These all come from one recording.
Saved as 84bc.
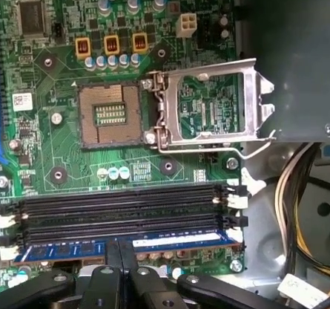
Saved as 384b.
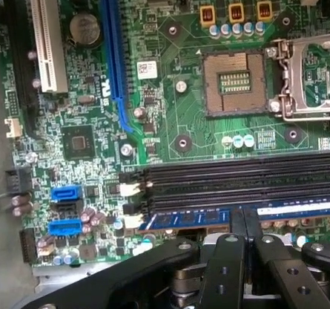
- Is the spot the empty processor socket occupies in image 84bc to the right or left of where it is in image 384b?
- left
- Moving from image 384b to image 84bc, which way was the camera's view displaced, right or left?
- right
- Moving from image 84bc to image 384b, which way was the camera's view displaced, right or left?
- left
